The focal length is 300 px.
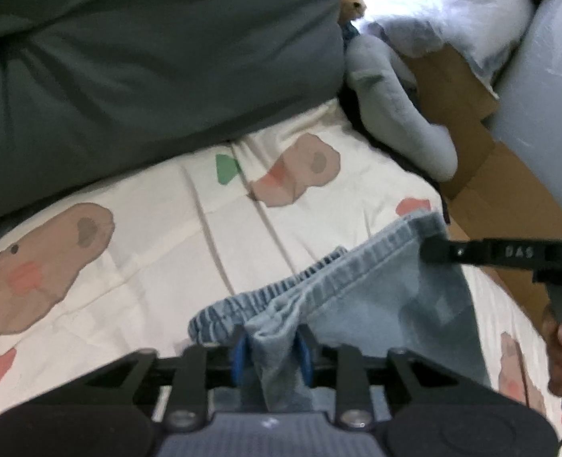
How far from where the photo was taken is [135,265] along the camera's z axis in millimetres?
261

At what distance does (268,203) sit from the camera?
0.34 meters

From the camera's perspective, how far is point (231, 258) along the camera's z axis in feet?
0.98

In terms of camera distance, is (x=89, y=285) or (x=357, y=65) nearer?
(x=89, y=285)

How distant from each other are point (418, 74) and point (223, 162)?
403 mm

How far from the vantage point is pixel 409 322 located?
0.18 m

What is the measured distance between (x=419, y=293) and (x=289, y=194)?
0.654ft

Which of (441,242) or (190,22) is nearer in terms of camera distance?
(441,242)

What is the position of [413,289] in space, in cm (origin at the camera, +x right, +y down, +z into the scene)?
(8.9, 3.9, 18.3)

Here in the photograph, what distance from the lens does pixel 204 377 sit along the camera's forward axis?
0.240ft

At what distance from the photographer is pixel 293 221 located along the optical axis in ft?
1.09

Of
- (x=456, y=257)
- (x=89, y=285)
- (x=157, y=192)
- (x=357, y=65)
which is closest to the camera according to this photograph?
(x=456, y=257)

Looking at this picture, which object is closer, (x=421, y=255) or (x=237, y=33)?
(x=421, y=255)

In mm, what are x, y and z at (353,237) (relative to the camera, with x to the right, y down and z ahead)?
(85, 9, 344)

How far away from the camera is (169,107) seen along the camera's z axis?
297 mm

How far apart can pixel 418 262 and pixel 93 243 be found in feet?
0.95

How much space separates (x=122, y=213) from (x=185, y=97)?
0.15m

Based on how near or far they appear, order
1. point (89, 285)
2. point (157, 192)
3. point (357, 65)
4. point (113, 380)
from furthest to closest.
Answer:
1. point (357, 65)
2. point (157, 192)
3. point (89, 285)
4. point (113, 380)

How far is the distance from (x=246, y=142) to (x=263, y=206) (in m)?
0.10

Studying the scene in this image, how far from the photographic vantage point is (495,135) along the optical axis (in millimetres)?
430

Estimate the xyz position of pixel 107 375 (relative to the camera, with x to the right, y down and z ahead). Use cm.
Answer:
(-5.2, 4.3, 7.0)

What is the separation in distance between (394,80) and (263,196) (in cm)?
29.5

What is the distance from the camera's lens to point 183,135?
0.34m
